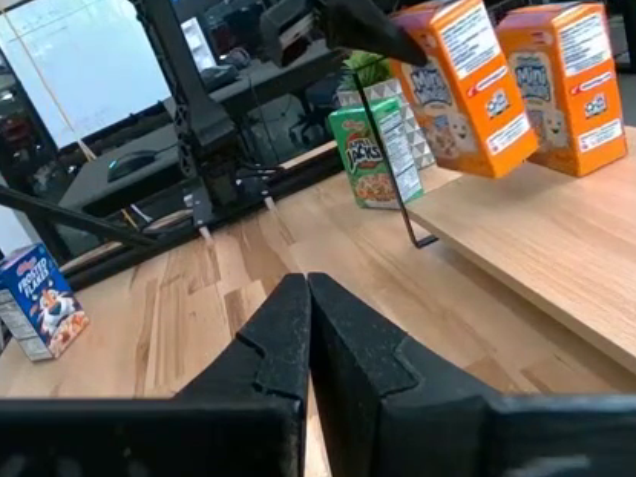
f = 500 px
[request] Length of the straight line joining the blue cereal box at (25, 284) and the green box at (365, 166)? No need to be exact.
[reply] 42cm
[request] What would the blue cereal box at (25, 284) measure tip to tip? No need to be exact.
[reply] 13cm
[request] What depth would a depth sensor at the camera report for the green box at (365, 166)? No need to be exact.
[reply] 59cm
